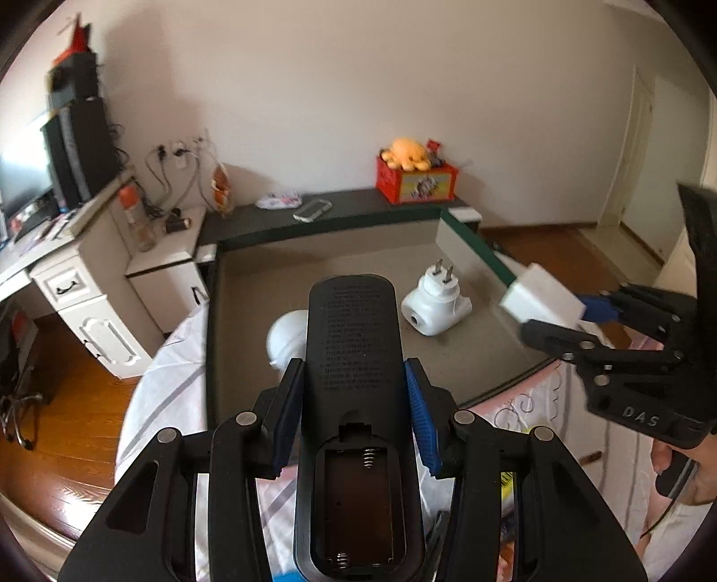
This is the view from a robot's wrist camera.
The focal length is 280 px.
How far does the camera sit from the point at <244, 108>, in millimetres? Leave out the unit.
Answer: 849
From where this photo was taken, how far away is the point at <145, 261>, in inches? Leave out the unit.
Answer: 31.5
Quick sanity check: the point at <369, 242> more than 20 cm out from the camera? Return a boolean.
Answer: True
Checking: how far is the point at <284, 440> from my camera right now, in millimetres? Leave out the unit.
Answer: 75
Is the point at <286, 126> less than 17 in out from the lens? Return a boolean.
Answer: False
